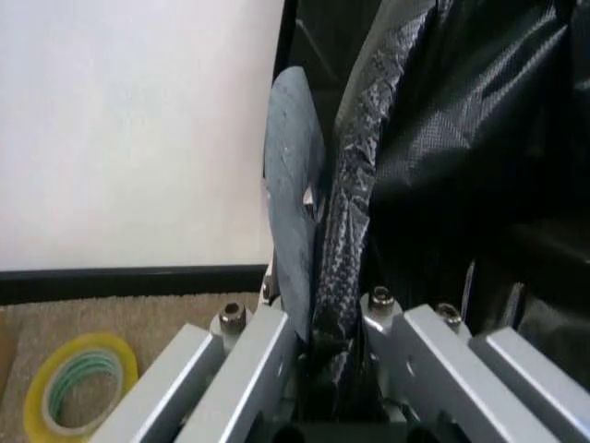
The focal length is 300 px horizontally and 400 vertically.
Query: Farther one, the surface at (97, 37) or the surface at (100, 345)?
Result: surface at (100, 345)
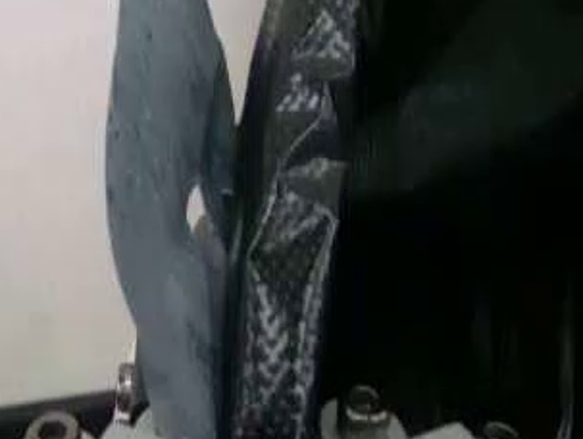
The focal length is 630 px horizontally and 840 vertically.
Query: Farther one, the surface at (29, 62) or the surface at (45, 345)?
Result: surface at (45, 345)
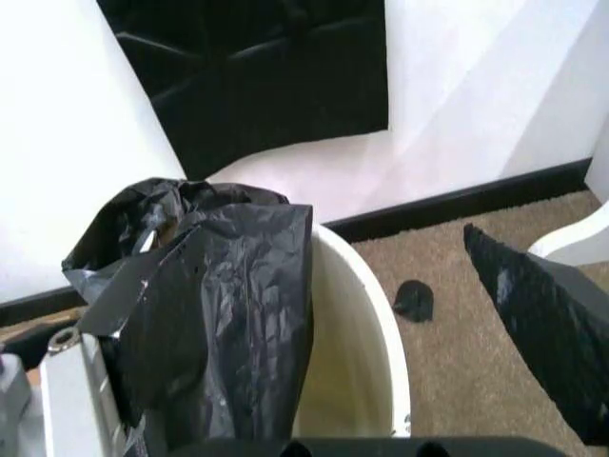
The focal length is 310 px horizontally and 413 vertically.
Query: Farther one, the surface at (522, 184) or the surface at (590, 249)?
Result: surface at (522, 184)
